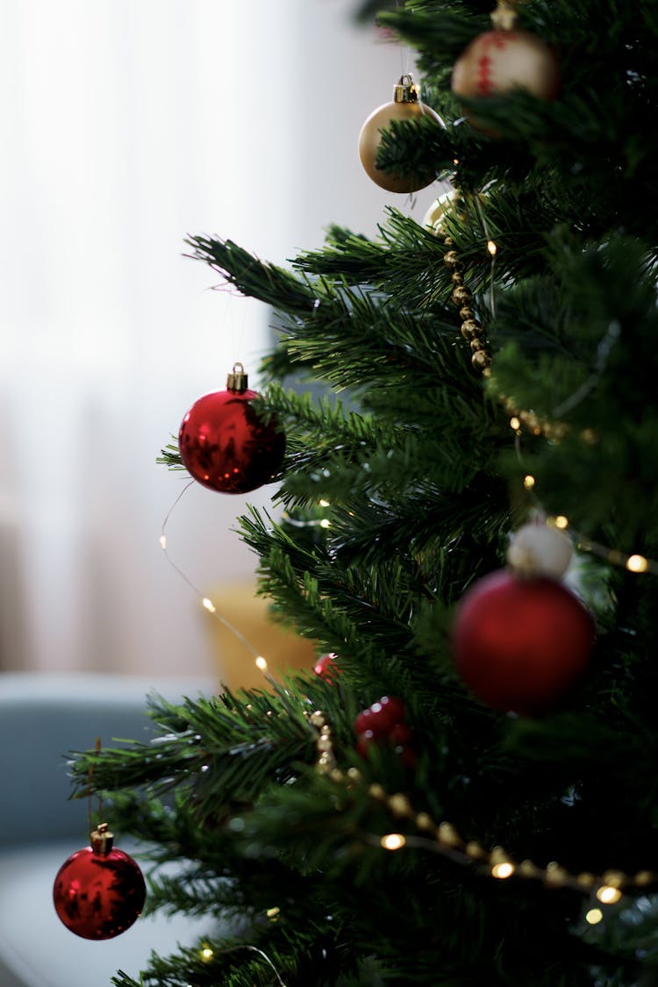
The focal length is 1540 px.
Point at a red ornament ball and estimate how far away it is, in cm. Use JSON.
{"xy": [521, 641], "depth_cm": 65.8}
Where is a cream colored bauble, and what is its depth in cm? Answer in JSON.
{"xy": [380, 124], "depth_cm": 90.5}
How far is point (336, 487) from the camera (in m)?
0.78
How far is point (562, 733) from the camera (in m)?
0.67
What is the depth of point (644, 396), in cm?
65.3
